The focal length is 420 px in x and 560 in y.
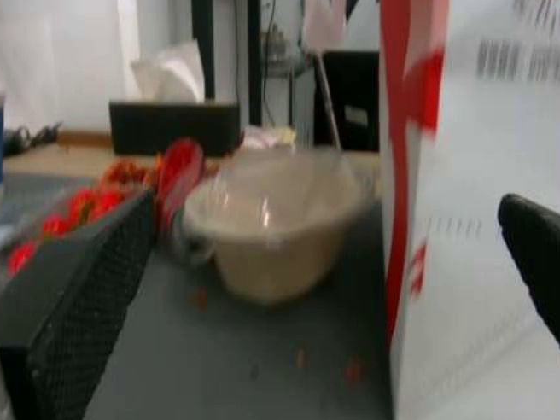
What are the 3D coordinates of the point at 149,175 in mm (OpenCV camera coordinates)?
(-175, -36, 567)

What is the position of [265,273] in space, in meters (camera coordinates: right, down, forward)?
(-0.011, 0.038, 0.335)

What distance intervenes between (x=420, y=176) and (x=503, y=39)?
54mm

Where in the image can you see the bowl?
(281, 226)

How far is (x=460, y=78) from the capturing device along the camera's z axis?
17.3cm

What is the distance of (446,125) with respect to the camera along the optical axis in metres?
0.179

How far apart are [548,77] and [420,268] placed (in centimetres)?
8.3

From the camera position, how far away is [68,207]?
49.4cm

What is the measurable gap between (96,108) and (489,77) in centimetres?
84.8

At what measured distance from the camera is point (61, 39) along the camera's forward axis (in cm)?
83.7

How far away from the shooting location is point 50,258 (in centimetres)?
9.0

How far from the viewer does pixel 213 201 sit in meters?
0.384

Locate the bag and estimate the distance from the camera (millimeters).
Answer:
[529, 133], 174 millimeters

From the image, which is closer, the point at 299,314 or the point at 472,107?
the point at 472,107

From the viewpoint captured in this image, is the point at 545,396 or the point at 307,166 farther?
the point at 307,166

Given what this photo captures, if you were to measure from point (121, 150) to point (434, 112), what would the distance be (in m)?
0.711

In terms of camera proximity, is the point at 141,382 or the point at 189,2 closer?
the point at 141,382

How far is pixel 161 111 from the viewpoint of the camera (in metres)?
0.758

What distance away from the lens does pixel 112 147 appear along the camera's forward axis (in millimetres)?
861
